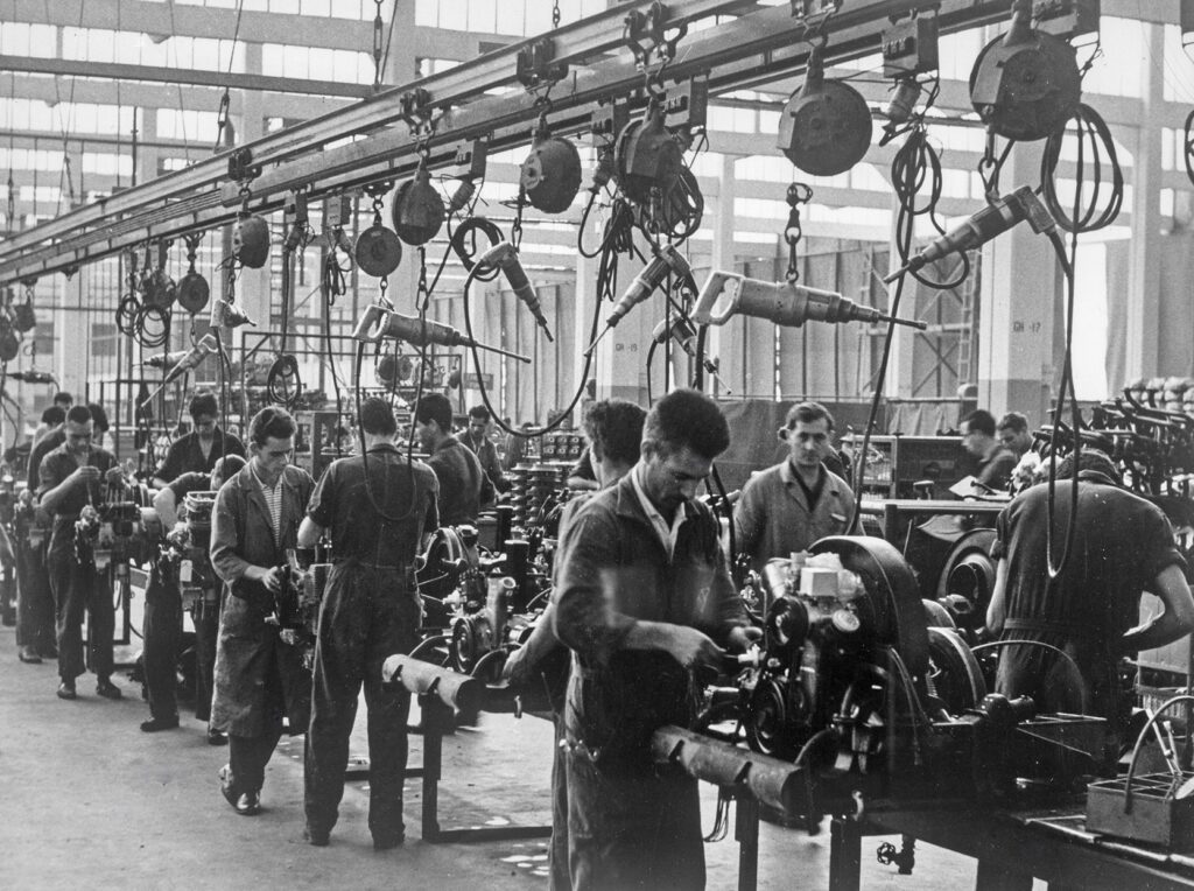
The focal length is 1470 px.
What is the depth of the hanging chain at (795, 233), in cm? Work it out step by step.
Edge pixels: (802, 182), (786, 282)
Real span parallel to the image plane ≈ 29.0 cm
Span in pixels = √((802 - 786)² + (282 - 182)²) = 101 px
Distance from the camera = focal length × real span / span in pixels = 1470 × 29.0 / 101 = 422.1 cm
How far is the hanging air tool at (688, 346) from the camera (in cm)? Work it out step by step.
Edge pixels: (654, 327), (718, 363)
Real span parallel to the image plane ≈ 21.9 cm
Span in pixels = √((718 - 654)² + (363 - 327)²) = 73 px
Distance from the camera = focal length × real span / span in pixels = 1470 × 21.9 / 73 = 441.0 cm
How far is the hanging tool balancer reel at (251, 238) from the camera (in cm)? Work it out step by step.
Edge pixels: (253, 214), (253, 269)
Real span parallel to the image plane ≈ 23.8 cm
Span in pixels = 269 - 214 = 55 px
Distance from the camera = focal length × real span / span in pixels = 1470 × 23.8 / 55 = 636.1 cm
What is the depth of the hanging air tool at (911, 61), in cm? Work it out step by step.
Edge pixels: (904, 16), (908, 120)
Real span parallel to the image plane ≈ 23.3 cm
Span in pixels = √((908 - 904)² + (120 - 16)²) = 104 px
Distance from the camera = focal length × real span / span in pixels = 1470 × 23.3 / 104 = 329.3 cm
